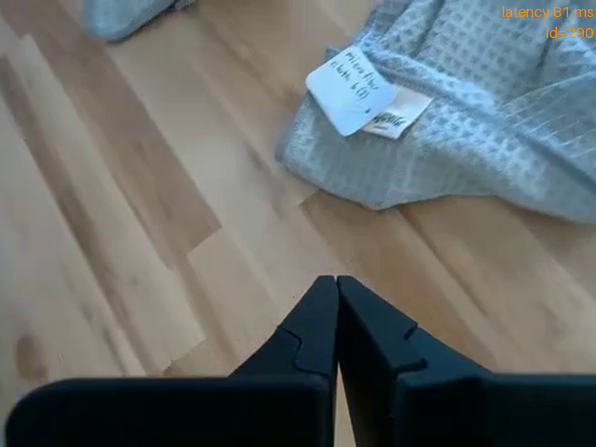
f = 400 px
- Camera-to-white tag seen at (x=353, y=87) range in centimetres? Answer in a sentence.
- The white tag seen at (x=353, y=87) sits about 22.1 centimeters away.
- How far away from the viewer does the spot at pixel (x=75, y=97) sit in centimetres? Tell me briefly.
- Maybe 29.4 centimeters.
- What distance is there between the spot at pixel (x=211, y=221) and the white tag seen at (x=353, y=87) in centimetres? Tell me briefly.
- Estimated: 11.6 centimeters.
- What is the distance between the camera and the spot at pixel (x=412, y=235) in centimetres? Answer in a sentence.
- It's about 22.3 centimeters away.
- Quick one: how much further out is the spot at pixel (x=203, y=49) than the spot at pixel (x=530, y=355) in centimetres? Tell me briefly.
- Something like 8.0 centimeters.
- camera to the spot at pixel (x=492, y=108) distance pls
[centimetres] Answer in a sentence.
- That's 20.4 centimeters.
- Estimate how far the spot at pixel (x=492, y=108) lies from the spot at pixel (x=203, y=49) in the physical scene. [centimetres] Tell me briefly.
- Estimated: 19.2 centimeters.
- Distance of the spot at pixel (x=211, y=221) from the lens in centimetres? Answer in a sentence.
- I'd say 25.1 centimeters.
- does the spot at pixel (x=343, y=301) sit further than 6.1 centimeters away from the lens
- yes
